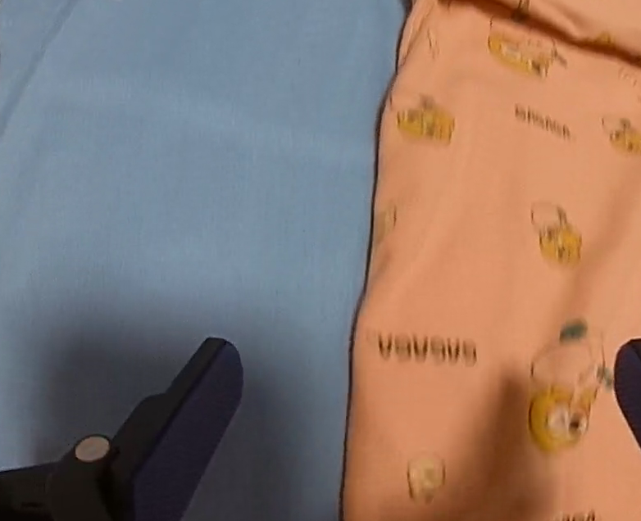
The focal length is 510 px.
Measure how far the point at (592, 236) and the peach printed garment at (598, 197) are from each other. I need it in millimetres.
21 millimetres

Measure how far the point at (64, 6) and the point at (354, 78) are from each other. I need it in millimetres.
124 millimetres

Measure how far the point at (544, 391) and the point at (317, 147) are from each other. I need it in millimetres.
110 millimetres

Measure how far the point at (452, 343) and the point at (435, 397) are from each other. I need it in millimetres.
18 millimetres

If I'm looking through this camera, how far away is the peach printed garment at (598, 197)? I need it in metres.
0.185 metres

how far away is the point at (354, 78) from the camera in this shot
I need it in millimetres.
182 millimetres

